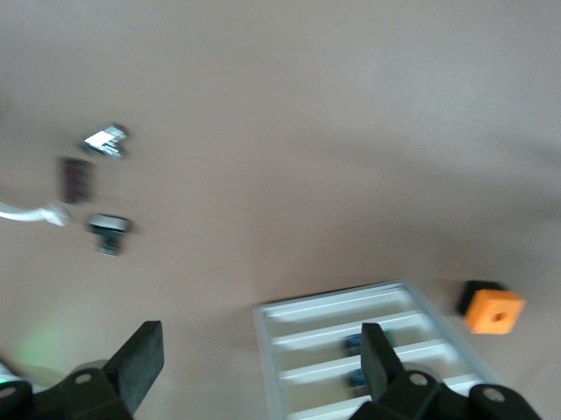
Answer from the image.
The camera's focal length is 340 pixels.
Operator: Tell me the distance between the brown block at [75, 180] and the surface at [538, 60].
Robot: 701 mm.
Operator: Distance between the surface at [421, 279] and the surface at [369, 254] please
Robot: 128 mm.
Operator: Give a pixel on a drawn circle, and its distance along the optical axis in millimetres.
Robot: There isn't a drawn circle in this view.
